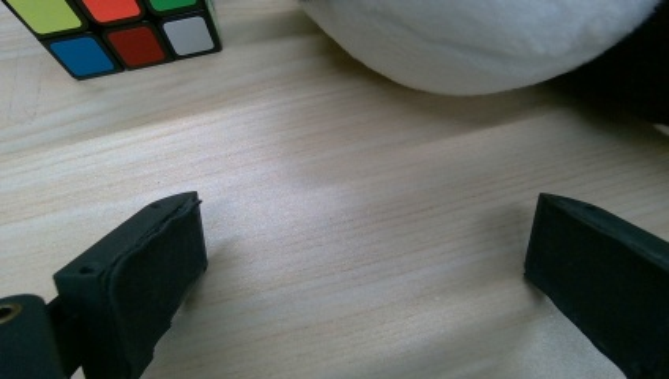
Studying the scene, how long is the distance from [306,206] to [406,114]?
5.0 centimetres

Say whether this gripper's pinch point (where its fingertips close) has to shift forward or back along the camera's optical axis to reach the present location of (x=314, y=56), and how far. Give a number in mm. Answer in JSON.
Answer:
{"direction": "forward", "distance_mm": 23}

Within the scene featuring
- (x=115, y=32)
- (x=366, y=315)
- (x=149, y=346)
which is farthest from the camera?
(x=115, y=32)

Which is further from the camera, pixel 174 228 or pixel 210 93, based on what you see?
pixel 210 93

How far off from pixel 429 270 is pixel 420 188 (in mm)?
27

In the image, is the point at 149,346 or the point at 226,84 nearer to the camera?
the point at 149,346

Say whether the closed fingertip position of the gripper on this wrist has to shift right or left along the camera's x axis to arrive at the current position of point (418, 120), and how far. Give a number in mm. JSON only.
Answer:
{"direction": "right", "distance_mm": 21}

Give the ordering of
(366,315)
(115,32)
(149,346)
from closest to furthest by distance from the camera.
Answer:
(149,346) → (366,315) → (115,32)

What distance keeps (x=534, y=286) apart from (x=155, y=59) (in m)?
0.15

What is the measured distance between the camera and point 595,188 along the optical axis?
0.365 ft

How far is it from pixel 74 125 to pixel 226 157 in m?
0.06

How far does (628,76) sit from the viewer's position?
0.328ft

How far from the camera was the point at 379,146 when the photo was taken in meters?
0.12

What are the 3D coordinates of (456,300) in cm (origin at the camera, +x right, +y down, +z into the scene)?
(3.4, 3.1, 9.6)

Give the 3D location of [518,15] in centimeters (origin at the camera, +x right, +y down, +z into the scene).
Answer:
(3.6, -3.5, 6.7)

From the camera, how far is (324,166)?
4.52 inches

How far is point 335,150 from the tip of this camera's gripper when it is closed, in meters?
0.02

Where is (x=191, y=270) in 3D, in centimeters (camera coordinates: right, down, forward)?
(-3.3, 1.9, 8.0)

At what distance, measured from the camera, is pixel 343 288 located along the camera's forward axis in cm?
9.8

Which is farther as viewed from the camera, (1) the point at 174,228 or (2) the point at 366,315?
(2) the point at 366,315

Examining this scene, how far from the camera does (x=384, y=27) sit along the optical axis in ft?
0.27

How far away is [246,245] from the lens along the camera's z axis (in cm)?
10.3

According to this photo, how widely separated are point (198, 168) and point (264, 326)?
56 millimetres

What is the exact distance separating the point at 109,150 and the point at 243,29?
0.236 ft

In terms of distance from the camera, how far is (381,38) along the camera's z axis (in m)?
0.09

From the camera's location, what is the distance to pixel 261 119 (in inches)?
4.84

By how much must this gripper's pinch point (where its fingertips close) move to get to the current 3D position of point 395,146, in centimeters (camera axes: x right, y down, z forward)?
(1.1, -2.3, 0.5)
